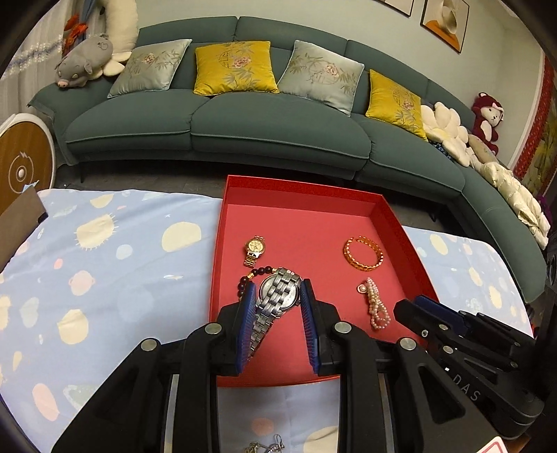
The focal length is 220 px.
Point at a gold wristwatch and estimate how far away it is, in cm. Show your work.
Location: (256, 244)
Endpoints: (253, 267), (256, 235)
Size in the image = sqrt((256 - 253)^2 + (267 - 235)^2) = 32 px
Actual size: about 3.7 cm
Distance from the camera = focal length * actual size / size in the image = 220 * 3.7 / 32 = 25.4 cm
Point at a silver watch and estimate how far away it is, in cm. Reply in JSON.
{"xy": [279, 290], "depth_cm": 12.5}
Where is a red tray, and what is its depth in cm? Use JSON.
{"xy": [306, 222], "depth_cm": 30.8}
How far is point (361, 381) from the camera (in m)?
0.049
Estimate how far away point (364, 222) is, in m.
0.335
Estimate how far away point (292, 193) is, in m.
0.301
